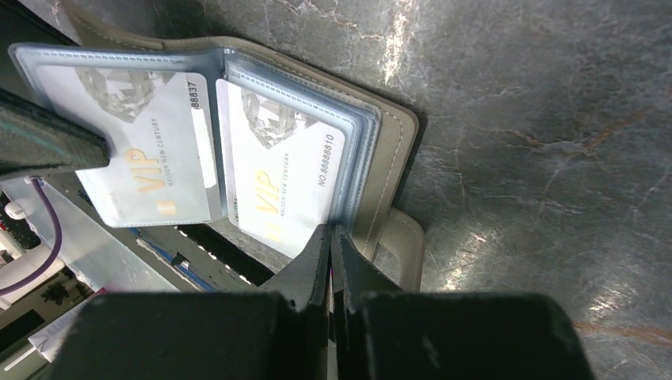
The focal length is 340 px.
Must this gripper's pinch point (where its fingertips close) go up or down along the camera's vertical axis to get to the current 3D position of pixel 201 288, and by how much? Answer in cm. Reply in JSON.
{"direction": "down", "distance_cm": 7.1}

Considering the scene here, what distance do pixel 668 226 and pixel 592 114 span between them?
35 mm

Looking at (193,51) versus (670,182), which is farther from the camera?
(193,51)

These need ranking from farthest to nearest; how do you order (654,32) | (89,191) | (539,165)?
1. (89,191)
2. (539,165)
3. (654,32)

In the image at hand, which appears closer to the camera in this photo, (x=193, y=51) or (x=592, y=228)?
(x=592, y=228)

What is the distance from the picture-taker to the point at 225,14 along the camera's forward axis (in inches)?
5.04

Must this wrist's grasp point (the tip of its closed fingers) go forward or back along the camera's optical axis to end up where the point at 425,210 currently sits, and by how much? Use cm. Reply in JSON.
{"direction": "back", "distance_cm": 2.4}

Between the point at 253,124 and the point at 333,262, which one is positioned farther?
the point at 253,124

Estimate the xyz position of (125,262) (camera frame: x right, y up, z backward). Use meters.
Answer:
(-0.269, -0.091, -0.437)

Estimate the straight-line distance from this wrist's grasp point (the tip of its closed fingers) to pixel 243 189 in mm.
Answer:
45

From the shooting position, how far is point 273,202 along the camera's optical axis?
0.154 m

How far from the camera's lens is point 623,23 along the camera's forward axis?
0.230ft

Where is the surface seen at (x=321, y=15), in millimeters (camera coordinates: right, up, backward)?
(-4, 55, -106)

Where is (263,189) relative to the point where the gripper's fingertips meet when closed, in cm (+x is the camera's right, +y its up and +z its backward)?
(-3.0, 1.8, -0.2)

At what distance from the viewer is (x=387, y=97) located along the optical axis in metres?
0.109

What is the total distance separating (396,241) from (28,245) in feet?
3.506

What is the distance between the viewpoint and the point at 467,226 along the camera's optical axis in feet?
0.387

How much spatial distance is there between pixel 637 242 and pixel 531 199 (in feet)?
0.090

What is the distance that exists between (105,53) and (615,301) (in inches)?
7.35

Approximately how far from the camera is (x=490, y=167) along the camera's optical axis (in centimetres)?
10.2

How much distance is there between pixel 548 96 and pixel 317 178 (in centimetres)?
7.9

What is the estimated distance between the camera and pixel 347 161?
0.397 ft

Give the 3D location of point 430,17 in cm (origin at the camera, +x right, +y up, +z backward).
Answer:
(2.5, 4.6, -8.9)

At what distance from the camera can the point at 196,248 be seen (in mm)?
277

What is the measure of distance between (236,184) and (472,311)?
0.139 metres

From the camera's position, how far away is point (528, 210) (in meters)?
0.103

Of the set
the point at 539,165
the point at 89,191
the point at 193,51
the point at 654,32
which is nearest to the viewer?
the point at 654,32
